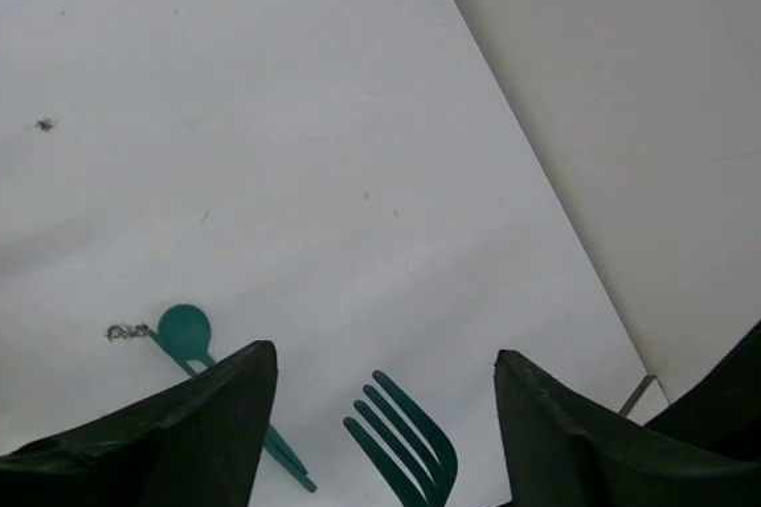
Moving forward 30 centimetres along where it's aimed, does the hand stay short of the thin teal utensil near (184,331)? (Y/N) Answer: N.
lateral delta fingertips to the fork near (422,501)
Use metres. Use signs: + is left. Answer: -0.011
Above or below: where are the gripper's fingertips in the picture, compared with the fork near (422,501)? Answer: Above.
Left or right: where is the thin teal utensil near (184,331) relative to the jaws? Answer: left
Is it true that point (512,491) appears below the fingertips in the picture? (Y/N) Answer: Y.
